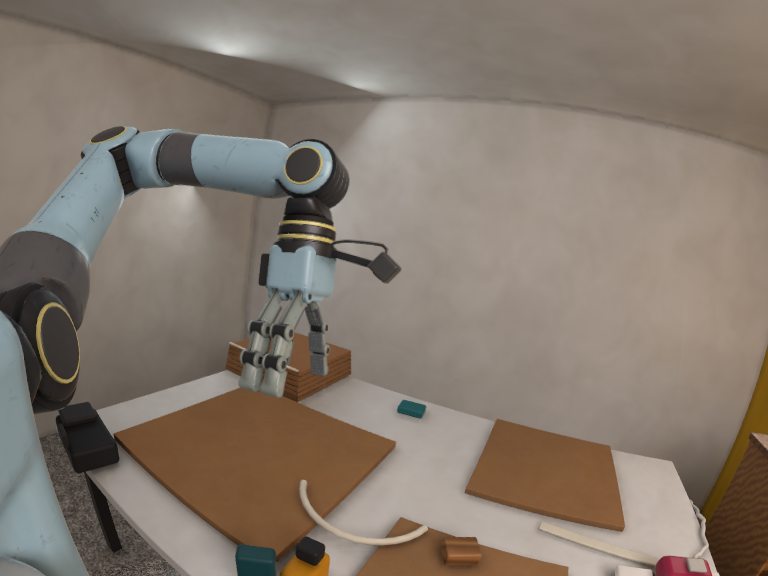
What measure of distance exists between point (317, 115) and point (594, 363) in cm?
291.3

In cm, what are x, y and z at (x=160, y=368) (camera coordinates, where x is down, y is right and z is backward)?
(65.6, -182.2, -269.7)

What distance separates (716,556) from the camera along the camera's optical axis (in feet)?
3.034

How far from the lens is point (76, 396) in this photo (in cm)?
199.7

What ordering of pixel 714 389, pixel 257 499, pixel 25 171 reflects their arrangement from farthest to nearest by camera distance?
pixel 714 389 > pixel 25 171 > pixel 257 499

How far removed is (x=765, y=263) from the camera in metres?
1.647

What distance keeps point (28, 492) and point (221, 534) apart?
0.967 m

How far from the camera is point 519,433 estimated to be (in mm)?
1660

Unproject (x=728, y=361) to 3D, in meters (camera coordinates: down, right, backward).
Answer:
(0.500, 2.343, -1.811)

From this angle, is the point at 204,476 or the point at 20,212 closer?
the point at 204,476

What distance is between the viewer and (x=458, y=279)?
2.628 m

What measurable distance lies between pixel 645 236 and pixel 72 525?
12.228ft

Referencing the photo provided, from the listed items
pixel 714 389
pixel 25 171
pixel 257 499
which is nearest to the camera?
pixel 257 499

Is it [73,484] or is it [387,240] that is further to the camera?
[387,240]

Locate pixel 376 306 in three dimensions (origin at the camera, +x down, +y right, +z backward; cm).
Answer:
(14.2, -5.7, -291.9)

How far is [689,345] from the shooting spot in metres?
1.949

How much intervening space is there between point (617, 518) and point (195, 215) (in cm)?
325.7

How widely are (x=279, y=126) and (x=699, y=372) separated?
3.936m

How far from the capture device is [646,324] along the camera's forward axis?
6.838 feet

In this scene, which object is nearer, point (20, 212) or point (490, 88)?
point (20, 212)

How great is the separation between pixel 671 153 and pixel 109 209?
9.241 ft

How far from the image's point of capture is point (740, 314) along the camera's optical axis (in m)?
1.761

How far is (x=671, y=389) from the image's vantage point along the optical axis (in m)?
2.013
